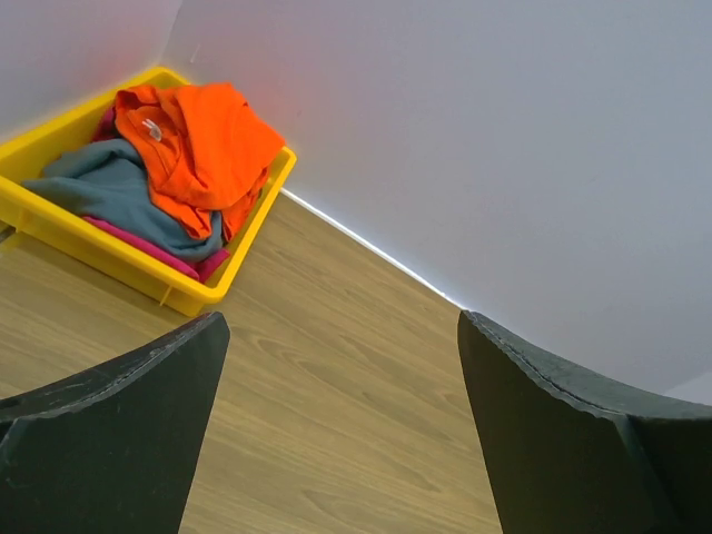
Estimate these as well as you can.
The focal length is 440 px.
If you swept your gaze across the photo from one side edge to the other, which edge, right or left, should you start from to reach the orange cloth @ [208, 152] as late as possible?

right

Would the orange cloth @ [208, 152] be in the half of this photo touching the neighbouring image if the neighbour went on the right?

no

